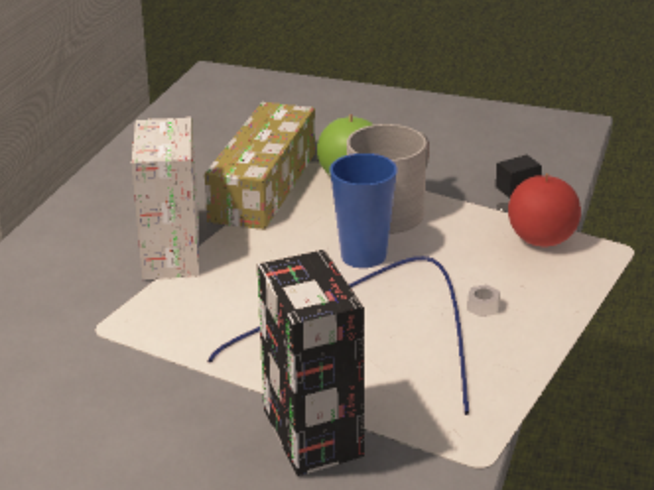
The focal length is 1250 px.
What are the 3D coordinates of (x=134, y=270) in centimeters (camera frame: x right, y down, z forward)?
(-20.6, 2.6, 141.4)

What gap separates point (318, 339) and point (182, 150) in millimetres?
359

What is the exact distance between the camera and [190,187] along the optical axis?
4.393ft

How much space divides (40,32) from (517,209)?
1.371 meters

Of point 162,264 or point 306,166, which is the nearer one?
point 162,264

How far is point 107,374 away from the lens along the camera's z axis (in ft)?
4.140

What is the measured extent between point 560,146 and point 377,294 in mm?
419

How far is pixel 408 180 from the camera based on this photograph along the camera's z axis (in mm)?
1430

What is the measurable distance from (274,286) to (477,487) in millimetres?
249

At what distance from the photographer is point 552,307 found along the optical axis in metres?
1.327

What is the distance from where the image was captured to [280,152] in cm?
149.7

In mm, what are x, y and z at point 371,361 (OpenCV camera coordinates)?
(45, 114, 1262)

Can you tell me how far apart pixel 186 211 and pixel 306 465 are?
0.347m

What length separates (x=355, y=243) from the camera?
138.2 cm

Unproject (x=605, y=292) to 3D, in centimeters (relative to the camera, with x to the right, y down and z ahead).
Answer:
(30.1, 5.3, 134.9)

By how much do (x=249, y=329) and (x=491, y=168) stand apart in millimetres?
440

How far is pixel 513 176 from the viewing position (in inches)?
59.43

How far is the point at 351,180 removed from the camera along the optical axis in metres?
1.402

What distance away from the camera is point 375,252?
139.2cm
